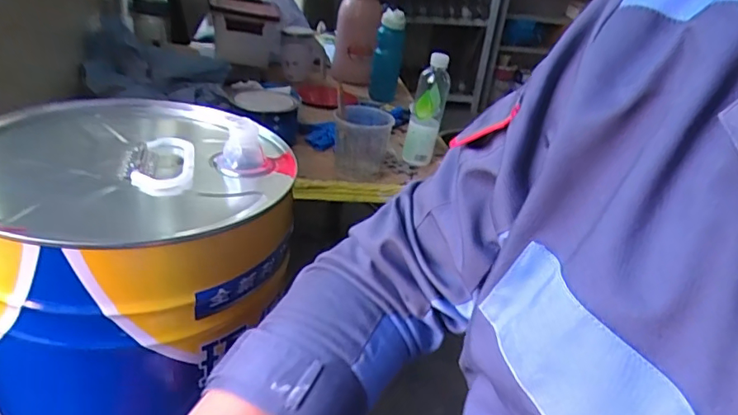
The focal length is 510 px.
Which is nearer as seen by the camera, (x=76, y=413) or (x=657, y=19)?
(x=657, y=19)

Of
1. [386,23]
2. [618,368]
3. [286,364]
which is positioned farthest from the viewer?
[386,23]

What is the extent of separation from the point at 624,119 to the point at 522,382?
0.127 m

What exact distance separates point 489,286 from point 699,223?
103mm

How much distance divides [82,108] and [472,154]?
1.257 feet

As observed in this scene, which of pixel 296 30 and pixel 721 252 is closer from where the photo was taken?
pixel 721 252

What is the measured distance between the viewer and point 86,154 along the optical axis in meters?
0.417

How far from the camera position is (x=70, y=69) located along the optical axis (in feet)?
3.121

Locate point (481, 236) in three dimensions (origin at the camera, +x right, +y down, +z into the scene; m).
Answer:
(0.064, 0.016, 0.293)

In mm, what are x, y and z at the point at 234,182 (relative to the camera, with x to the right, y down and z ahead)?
(-110, -20, 422)

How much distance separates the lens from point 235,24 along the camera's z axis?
140.5 centimetres

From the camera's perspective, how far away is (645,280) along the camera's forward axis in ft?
0.663

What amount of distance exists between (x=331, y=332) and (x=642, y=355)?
0.169 m

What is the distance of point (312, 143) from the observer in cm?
105.0

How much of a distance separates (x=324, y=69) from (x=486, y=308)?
3.881 feet

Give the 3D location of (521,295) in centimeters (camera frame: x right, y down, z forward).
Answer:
(7.7, 4.4, 25.8)

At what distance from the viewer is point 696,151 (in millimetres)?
201

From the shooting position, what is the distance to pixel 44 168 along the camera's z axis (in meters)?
0.387

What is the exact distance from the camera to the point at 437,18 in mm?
2770

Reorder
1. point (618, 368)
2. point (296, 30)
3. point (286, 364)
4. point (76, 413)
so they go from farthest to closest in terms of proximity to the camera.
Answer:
point (296, 30), point (76, 413), point (286, 364), point (618, 368)

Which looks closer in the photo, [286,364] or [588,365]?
[588,365]

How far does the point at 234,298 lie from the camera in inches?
14.81

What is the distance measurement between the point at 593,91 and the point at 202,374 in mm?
329
